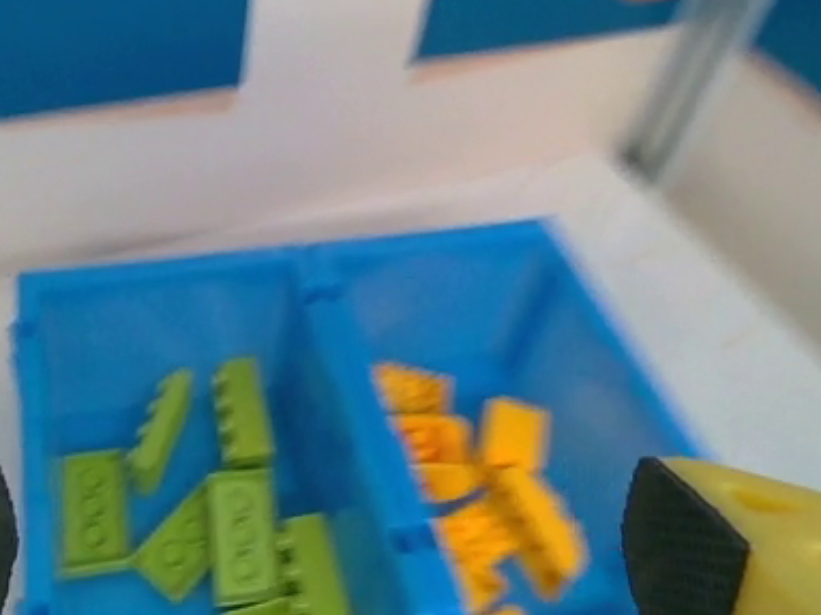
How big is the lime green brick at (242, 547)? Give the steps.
Physical span ≈ 6.6 cm
Endpoints: (238, 469), (246, 602)
Span in the image = √((246 − 238)² + (602 − 469)²) = 133 px
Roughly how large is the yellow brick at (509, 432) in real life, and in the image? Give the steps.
Physical span ≈ 3.9 cm
Endpoints: (480, 430), (546, 436)
Span in the image = √((546 − 480)² + (436 − 430)²) = 66 px
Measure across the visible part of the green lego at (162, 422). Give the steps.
Physical span ≈ 7.0 cm
Endpoints: (135, 489), (185, 368)
Span in the image = √((185 − 135)² + (489 − 368)²) = 131 px
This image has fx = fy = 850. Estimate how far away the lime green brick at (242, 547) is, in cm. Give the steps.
Distance from the camera = focal length × physical span / span in the image = 850 × 6.6 / 133 = 42.2 cm
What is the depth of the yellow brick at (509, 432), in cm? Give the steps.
Distance from the camera = focal length × physical span / span in the image = 850 × 3.9 / 66 = 50.2 cm
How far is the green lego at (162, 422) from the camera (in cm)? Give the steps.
Distance from the camera = focal length × physical span / span in the image = 850 × 7.0 / 131 = 45.4 cm
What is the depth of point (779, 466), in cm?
52.8
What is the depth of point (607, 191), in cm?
71.8
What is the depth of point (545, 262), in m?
0.495
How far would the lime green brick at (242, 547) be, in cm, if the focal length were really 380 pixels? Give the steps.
Distance from the camera = focal length × physical span / span in the image = 380 × 6.6 / 133 = 18.9 cm
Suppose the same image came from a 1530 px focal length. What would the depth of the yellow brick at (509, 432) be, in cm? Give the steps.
Distance from the camera = focal length × physical span / span in the image = 1530 × 3.9 / 66 = 90.4 cm
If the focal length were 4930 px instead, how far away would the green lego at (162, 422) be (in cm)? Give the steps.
Distance from the camera = focal length × physical span / span in the image = 4930 × 7.0 / 131 = 263.4 cm
